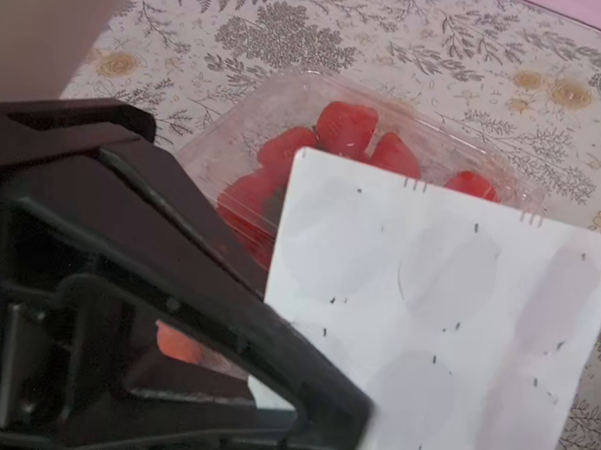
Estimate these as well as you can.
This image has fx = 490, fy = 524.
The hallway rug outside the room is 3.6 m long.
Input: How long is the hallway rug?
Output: 3.6 m
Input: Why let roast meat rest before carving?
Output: Resting helps the meat keep more of its juices when it is cut.
Input: If I'm looking through this camera, how far away is the point at (406, 405) (centimeters)?
Output: 10.6 cm
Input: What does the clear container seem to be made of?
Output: It seems to be made of thin, transparent plastic.
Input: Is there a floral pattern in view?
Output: Yes, there is.
Input: The point at (573, 366) — depth (centimeters)?
Output: 10.0 cm
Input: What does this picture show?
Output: A black gripper is by a white card with faint rounded shapes, with red items in a clear container behind it on a floral-patterned surface.
